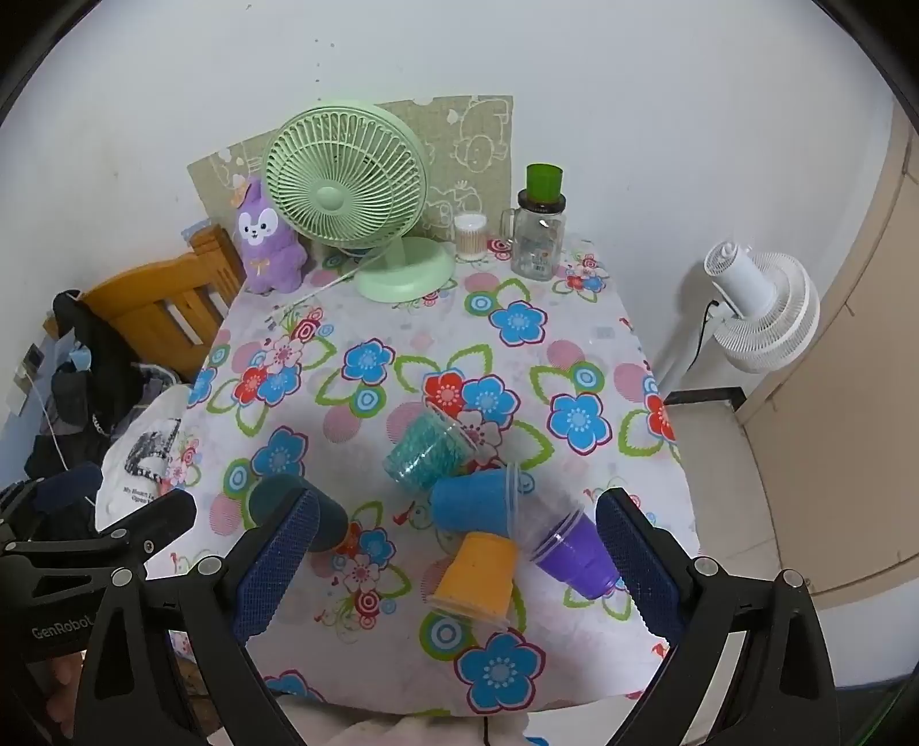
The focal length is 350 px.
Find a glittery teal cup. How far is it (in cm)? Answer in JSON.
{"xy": [435, 446], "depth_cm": 33.3}
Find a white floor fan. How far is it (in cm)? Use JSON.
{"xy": [748, 325], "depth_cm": 53.5}
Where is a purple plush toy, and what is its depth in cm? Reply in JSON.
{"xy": [273, 255], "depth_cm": 52.4}
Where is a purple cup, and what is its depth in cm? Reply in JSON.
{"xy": [572, 552], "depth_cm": 26.5}
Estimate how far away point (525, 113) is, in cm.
43.0
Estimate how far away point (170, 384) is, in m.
0.802
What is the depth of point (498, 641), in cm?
27.7
